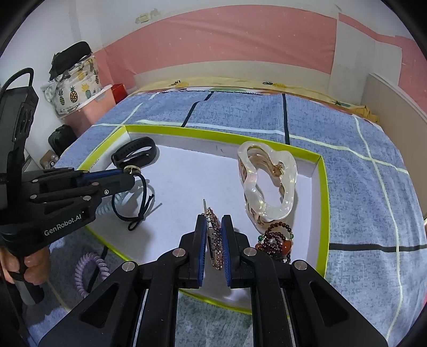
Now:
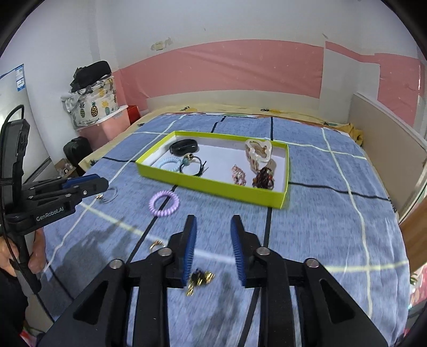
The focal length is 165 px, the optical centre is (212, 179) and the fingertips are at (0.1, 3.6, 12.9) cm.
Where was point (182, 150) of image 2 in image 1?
[128, 162]
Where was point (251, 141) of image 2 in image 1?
[252, 146]
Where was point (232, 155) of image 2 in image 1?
[214, 171]
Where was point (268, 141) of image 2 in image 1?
[285, 145]
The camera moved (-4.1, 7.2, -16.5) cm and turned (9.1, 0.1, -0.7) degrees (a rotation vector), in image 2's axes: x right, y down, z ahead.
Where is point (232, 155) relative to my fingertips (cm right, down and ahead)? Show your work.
Same point in image 1: (214, 171)
Lens distortion: small
Corrected for the turn = (214, 171) rotated by (-9.1, -0.1, 0.7) degrees = (214, 197)
Shift in y = 197 − 155 = 42 px
Pixels from centre = 197 − 179 = 18 px
Depth = (focal length × move down − pixels from centre × move ahead) ÷ shift = (165 × 7.2 − 18 × (-16.5)) ÷ 42 = (1188 − (-297)) ÷ 42 = 1485 ÷ 42 = 35.4 cm
Right of the camera ≈ 4.5 cm
Down from the camera ≈ -5.2 cm
From the fingertips = (right, down, depth) − fingertips = (4.5, -5.2, 35.4) − (0.1, 3.6, 12.9) = (4.4, -8.8, 22.5) cm
Between the fingers? no
